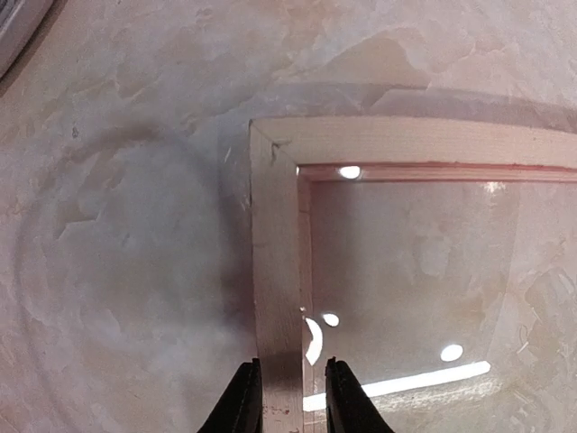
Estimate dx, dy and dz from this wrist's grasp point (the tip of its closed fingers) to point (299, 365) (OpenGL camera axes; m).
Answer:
(0.002, 0.001, -0.005)

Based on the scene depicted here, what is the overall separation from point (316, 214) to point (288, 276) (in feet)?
0.096

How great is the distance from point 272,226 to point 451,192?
0.241ft

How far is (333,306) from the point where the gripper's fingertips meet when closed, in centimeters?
3.4

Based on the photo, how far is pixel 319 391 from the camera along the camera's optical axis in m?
0.121

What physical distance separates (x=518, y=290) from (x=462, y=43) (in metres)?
0.115

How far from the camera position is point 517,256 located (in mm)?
117

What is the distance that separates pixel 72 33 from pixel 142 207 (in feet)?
0.340

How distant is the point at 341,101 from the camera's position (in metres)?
0.116

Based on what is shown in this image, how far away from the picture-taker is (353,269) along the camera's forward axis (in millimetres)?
119

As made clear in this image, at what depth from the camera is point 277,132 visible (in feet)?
0.320

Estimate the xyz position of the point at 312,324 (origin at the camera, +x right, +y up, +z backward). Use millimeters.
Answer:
(9, -42, -120)

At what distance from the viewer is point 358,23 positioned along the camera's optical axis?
114 millimetres

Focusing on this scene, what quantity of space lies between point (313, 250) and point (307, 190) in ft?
0.073

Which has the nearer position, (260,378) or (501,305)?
(260,378)

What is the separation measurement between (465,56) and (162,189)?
142 millimetres

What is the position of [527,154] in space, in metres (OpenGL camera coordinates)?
(0.091, 0.024, -0.096)

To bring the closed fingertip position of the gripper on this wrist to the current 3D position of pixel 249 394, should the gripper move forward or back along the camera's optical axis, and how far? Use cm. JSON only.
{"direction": "back", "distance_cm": 2.1}

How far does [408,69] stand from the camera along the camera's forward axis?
11.5 cm

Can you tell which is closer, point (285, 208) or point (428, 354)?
point (285, 208)

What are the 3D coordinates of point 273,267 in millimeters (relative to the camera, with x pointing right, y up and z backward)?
(-5, -16, -99)

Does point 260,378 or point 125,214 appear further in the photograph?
point 125,214

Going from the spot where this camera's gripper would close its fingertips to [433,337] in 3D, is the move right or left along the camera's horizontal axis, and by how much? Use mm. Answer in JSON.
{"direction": "right", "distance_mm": 60}

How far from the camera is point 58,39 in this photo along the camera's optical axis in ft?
0.385

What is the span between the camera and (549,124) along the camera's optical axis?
0.373 feet
